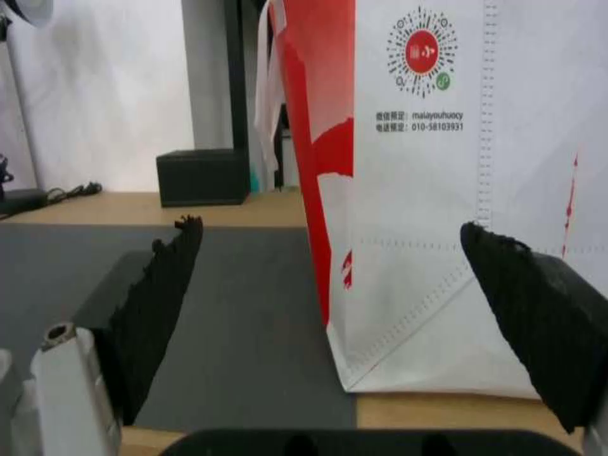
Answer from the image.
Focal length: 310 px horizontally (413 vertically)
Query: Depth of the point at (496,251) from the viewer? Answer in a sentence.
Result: Along the camera's viewing axis, the point at (496,251) is 10.1 centimetres out.
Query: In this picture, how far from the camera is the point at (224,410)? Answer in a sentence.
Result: The camera is separated from the point at (224,410) by 24.3 centimetres.
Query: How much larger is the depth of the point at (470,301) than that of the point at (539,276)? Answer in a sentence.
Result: Depth-wise, the point at (470,301) exceeds the point at (539,276) by 13.7 centimetres.
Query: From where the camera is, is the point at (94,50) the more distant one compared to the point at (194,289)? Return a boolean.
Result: true
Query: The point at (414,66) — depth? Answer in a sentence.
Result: Along the camera's viewing axis, the point at (414,66) is 20.5 centimetres out.
